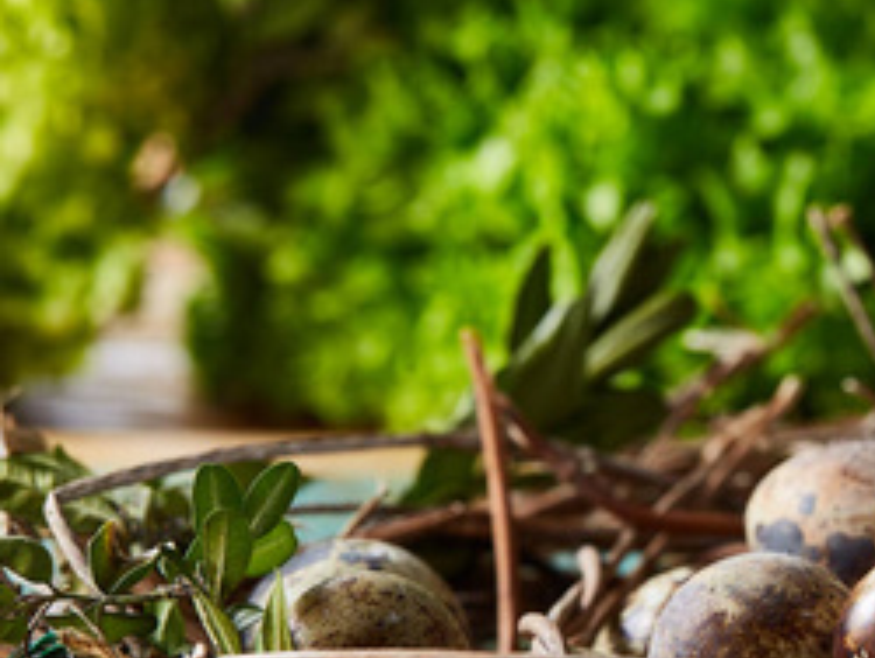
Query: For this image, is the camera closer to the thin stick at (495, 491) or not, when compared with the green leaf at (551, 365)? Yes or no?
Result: Yes.
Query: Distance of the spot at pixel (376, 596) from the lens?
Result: Around 30.7 centimeters.
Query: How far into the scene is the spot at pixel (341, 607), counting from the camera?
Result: Around 30.4 centimeters.
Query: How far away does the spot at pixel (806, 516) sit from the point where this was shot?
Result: Around 32.8 centimeters.
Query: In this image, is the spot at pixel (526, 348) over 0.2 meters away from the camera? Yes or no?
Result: Yes.
